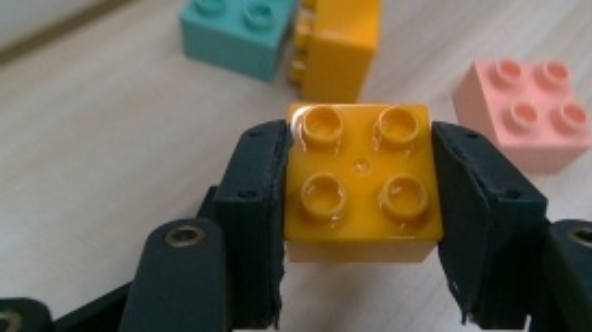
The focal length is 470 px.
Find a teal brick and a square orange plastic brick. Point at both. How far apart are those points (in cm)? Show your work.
Teal brick: pixel (237, 14), depth ≈ 14.5 cm
Square orange plastic brick: pixel (363, 183), depth ≈ 8.9 cm
Offset in the image plane ≈ 5.7 cm
Depth offset = 14.5 - 8.9 = 5.6 cm
Straight-line distance = sqrt(offset in the image plane^2 + depth offset^2) = sqrt(5.7^2 + 5.6^2) = 8.0 cm
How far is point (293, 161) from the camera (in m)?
0.089
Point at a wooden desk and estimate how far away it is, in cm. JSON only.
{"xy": [24, 181], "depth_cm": 12.8}
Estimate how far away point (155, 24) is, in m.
0.162
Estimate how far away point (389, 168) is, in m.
0.090
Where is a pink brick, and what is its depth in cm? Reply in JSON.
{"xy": [523, 111], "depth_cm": 14.1}
